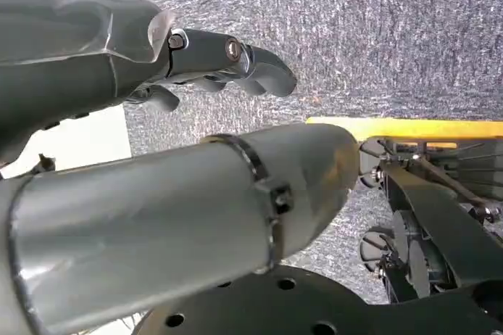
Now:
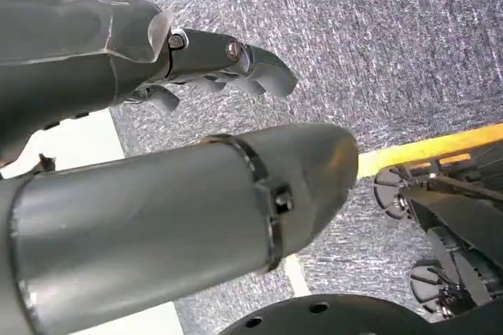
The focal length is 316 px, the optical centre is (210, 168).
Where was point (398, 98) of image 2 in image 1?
[411, 70]
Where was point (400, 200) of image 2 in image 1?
[378, 172]
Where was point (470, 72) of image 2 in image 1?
[492, 61]
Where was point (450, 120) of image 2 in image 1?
[452, 106]
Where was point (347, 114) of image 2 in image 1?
[355, 74]
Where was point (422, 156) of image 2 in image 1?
[412, 134]
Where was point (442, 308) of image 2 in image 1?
[380, 270]
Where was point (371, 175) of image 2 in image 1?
[359, 140]
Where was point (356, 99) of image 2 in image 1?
[369, 60]
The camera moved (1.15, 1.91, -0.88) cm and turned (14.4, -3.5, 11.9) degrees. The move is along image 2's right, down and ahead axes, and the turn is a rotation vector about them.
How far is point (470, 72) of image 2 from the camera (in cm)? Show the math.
Match in image 1: (492, 61)
Lens distortion: small
Corrected for the turn = (492, 61) rotated by (-14.4, 3.5, -11.9) degrees = (485, 85)
Parallax in x = 485 − 470 = 15 px
Pixels from centre = 485 − 210 = 275 px
Depth = (focal length × move right − pixels from centre × move ahead) / parallax = (316 × 1.15 − 275 × (-0.88)) / 15 = (363.4 − (-242)) / 15 = 605.4 / 15 = 40.4 cm
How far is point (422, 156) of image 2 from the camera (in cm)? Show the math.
Match in image 1: (412, 134)
Lens distortion: small
Corrected for the turn = (412, 134) rotated by (-14.4, 3.5, -11.9) degrees = (434, 169)
Parallax in y = 169 − 156 = 13 px
Pixels from centre = 169 − 168 = 1 px
Depth = (focal length × move down − pixels from centre × move ahead) / parallax = (316 × 1.91 − 1 × (-0.88)) / 13 = (603.56 − (-0.88)) / 13 = 604.44 / 13 = 46.5 cm
